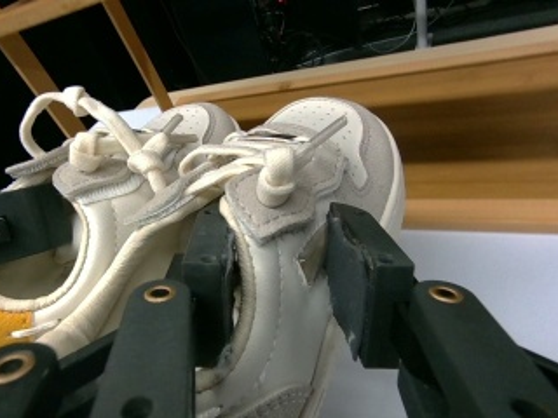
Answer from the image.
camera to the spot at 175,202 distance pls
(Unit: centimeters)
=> Roughly 11.6 centimeters from the viewpoint.
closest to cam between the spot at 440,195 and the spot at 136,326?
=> The spot at 136,326 is closer to the camera.
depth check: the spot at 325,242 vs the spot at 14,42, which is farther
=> The spot at 14,42 is further away.
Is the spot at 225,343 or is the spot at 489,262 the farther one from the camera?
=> It's the spot at 489,262.
